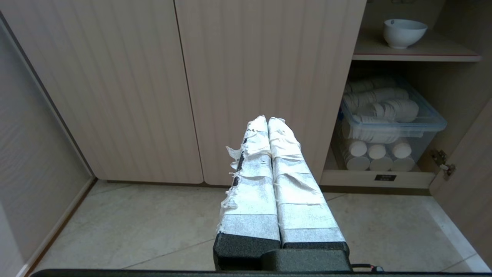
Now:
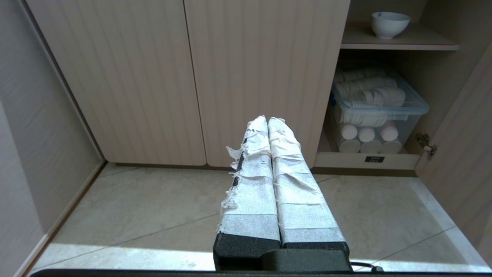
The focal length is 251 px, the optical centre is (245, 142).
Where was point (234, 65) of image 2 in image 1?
[233, 79]
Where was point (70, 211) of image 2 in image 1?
[55, 235]
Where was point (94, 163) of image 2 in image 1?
[83, 180]
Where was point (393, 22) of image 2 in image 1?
[407, 31]
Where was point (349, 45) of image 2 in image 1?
[359, 56]
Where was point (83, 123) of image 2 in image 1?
[71, 138]
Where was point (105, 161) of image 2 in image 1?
[95, 178]
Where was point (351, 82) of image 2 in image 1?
[359, 93]
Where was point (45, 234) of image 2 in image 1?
[25, 264]
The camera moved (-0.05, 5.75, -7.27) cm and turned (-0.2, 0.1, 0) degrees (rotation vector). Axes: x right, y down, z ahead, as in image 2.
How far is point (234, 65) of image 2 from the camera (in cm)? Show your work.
Match in image 1: (233, 79)
Lens distortion: small
With the camera's turn undone = (233, 79) rotated by (0.2, -0.1, 0) degrees = (233, 78)
Disparity in y = 78 − 65 = 13 px
Pixels from centre = 78 − 142 = -64 px
Depth = (focal length × move down − pixels from centre × move ahead) / disparity = (251 × 5.75 − (-64) × (-7.27)) / 13 = (1443.25 − 465.28) / 13 = 977.97 / 13 = 75.2 cm
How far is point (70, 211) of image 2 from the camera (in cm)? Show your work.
Match in image 1: (55, 235)
Lens distortion: small
With the camera's turn undone = (55, 235) rotated by (0.2, -0.1, 0) degrees = (55, 234)
Disparity in y = 234 − 211 = 23 px
Pixels from centre = 234 − 142 = 92 px
Depth = (focal length × move down − pixels from centre × move ahead) / disparity = (251 × 5.75 − 92 × (-7.27)) / 23 = (1443.25 − (-668.84)) / 23 = 2112.09 / 23 = 91.8 cm
